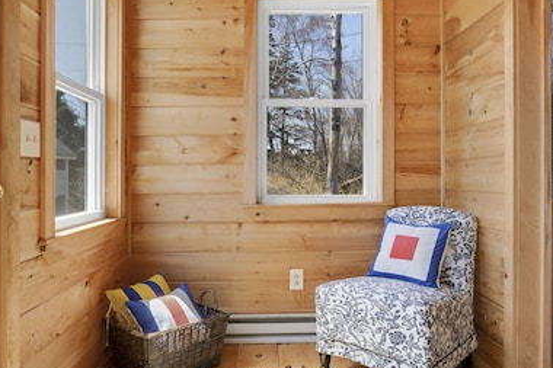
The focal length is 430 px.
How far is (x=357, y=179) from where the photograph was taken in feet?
8.60

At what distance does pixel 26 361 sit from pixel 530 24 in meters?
2.28

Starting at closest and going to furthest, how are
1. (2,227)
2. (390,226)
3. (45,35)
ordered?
(2,227) < (45,35) < (390,226)

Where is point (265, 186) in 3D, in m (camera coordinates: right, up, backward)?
(-0.07, -0.02, -2.57)

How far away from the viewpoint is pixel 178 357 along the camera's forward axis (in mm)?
1956

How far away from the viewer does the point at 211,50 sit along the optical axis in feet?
8.06

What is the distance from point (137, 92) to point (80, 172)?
24.5 inches

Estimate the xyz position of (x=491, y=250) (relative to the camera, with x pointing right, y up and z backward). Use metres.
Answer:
(0.98, -0.31, -2.04)

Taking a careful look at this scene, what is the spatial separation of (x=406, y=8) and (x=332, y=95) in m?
0.64

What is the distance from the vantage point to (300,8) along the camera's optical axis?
8.41ft

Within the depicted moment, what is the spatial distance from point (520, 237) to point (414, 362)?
2.24 ft

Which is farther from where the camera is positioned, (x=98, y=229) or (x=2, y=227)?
(x=98, y=229)

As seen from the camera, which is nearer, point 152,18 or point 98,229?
point 98,229

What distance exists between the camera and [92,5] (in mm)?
2170

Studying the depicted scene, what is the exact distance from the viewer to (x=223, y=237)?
8.17ft

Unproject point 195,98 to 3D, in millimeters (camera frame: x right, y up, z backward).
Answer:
(-467, 493, -2456)

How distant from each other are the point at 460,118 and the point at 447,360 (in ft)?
3.93

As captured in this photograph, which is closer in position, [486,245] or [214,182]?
[486,245]

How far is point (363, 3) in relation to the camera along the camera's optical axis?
258cm

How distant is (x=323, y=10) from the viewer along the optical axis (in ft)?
8.47

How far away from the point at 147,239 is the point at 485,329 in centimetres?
181

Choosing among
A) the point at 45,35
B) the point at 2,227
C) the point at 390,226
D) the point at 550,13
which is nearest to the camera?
the point at 2,227

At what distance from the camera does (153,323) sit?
1.94 metres
